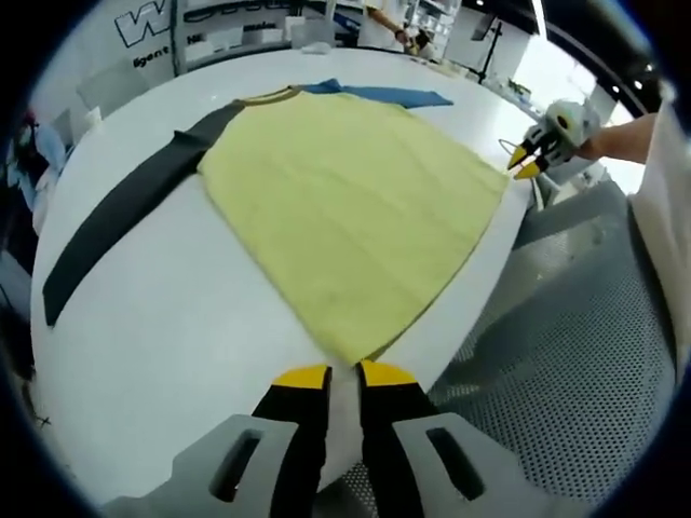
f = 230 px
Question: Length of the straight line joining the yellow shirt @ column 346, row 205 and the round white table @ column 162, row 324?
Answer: 186 millimetres

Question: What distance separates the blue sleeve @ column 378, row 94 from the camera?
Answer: 401 millimetres

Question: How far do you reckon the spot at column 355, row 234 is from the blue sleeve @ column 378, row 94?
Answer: 401 millimetres

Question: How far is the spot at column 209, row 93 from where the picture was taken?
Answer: 350 millimetres

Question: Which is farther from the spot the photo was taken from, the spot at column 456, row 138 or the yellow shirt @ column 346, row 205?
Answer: the spot at column 456, row 138

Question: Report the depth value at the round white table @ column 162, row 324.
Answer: 124 millimetres

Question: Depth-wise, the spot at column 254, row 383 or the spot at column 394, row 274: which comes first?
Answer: the spot at column 254, row 383

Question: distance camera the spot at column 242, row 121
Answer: 266 millimetres

